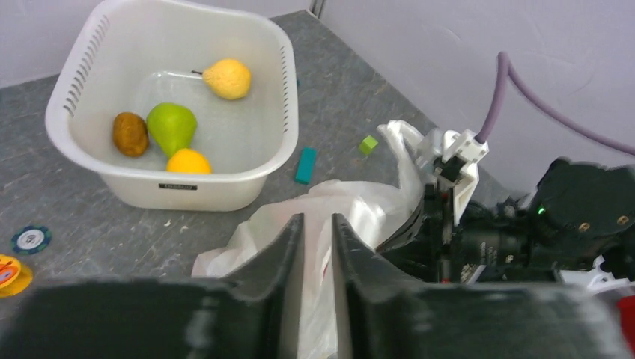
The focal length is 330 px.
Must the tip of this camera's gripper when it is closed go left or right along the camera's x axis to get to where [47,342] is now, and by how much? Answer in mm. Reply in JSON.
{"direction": "left", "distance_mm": 23}

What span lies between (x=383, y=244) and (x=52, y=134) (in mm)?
381

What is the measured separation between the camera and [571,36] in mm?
549

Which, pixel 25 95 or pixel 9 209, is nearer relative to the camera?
pixel 9 209

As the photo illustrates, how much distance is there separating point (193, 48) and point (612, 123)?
29.82 inches

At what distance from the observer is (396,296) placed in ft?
0.127

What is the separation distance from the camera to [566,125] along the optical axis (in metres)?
0.607

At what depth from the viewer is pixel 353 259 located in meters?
0.092

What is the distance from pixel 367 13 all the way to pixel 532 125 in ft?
1.517

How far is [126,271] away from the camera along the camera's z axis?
43.0 cm

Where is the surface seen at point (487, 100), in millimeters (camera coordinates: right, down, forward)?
(357, -174, 699)

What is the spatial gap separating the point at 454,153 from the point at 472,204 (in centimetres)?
9.0

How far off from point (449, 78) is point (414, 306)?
0.794 meters

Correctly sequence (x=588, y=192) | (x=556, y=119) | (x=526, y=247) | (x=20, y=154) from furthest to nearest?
(x=556, y=119) > (x=20, y=154) > (x=526, y=247) > (x=588, y=192)

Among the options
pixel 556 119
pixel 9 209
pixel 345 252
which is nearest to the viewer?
pixel 345 252

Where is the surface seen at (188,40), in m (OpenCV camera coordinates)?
(-0.238, -0.249, 0.569)

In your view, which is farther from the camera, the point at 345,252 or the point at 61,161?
the point at 61,161

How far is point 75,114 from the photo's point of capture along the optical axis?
1.264 ft

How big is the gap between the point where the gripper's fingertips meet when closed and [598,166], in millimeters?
214

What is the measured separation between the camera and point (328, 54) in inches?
31.40

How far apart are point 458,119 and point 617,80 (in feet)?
0.936

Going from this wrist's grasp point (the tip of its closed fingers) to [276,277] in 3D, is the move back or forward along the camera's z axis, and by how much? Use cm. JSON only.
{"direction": "back", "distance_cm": 7.0}

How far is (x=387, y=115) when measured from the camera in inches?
29.16

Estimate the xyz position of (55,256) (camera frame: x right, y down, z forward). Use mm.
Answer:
(-347, 98, 417)

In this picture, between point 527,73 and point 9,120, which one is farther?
point 527,73

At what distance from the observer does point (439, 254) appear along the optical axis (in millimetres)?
317

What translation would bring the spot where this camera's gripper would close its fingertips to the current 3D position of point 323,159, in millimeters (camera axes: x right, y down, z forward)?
(2, -59, 473)
